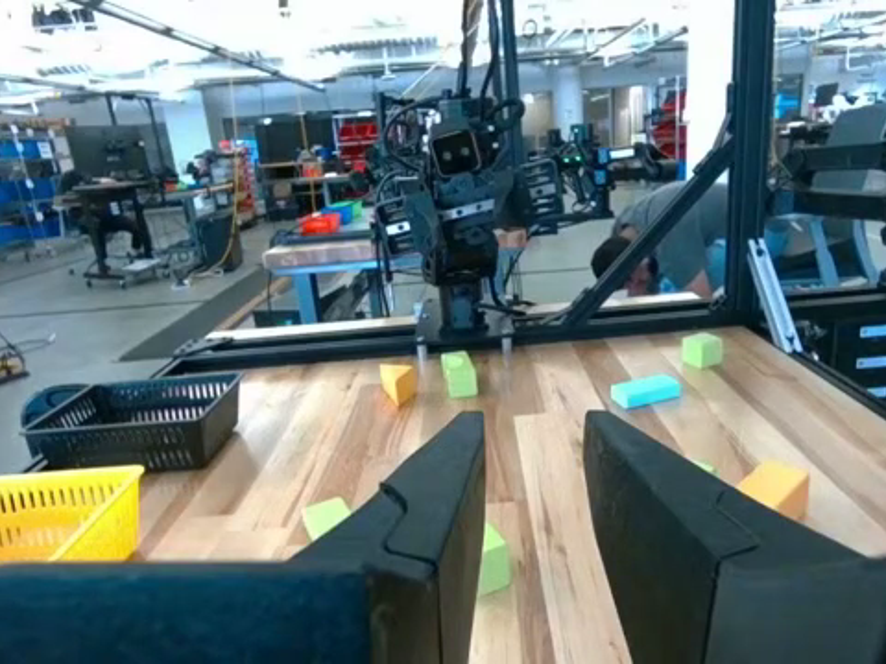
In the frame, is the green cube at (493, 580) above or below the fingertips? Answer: In the frame, the green cube at (493, 580) is below the fingertips.
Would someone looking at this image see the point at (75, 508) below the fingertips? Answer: Yes.
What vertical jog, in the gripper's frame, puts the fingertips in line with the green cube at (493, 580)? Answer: Estimate: 0.200 m down.
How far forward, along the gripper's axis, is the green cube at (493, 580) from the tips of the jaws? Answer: 0.186 m forward.
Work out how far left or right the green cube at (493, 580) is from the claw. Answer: From here, 0.007 m to the left.
